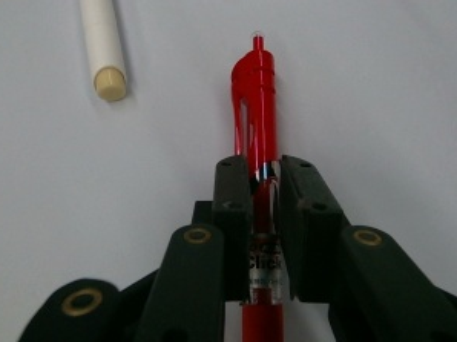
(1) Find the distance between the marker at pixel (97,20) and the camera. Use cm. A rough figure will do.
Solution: It's 13 cm away.
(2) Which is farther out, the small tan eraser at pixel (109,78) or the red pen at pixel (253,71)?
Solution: That would be the small tan eraser.
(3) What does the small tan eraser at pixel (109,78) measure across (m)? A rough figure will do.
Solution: My estimate is 0.01 m.
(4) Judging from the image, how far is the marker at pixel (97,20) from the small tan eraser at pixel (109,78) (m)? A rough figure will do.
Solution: Approximately 0.03 m.
